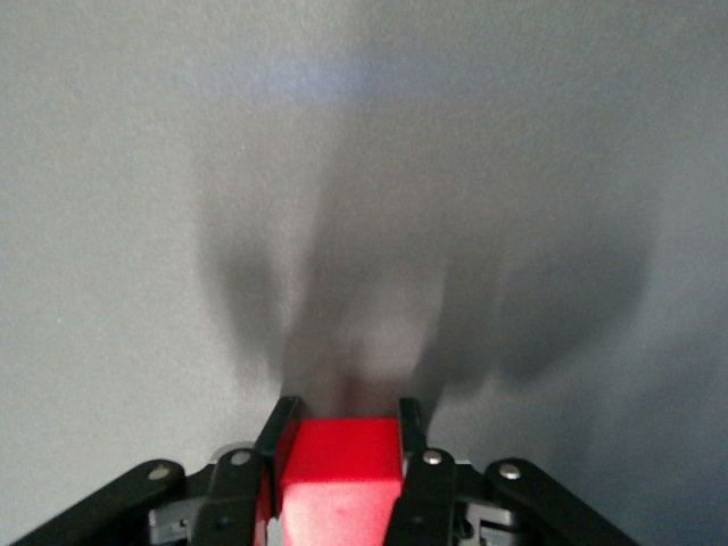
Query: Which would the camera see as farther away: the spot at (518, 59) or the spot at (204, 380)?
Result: spot at (204, 380)
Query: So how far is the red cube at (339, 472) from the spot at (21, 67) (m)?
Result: 0.137
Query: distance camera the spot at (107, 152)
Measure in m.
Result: 0.123
